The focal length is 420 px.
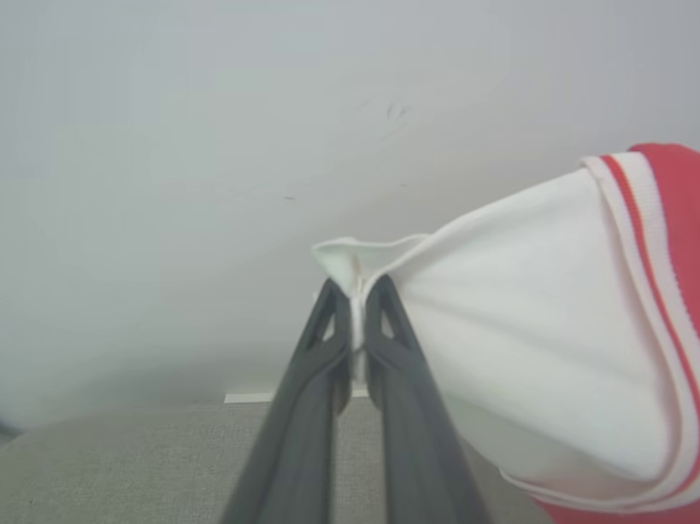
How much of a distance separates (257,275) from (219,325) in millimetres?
110

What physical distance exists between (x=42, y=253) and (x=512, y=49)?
0.562 meters

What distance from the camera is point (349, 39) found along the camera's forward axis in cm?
34.6

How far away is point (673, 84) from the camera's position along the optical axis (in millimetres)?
341

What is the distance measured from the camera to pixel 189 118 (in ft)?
1.314

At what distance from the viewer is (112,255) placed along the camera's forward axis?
1.678ft

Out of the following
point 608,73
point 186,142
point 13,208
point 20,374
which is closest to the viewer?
point 608,73

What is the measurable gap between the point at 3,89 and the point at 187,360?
0.383m

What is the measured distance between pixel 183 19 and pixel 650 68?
0.398 metres

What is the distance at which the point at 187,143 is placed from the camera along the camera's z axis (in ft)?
1.366

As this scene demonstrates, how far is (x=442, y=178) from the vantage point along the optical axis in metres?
0.415

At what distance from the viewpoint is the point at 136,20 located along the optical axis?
0.352m

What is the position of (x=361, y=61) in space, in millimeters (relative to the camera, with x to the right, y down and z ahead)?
(10, -173, 355)

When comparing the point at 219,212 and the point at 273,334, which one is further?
the point at 273,334

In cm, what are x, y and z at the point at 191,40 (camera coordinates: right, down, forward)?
(-13.5, -18.9, 35.7)

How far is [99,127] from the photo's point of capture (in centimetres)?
41.4

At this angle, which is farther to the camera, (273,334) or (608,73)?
(273,334)
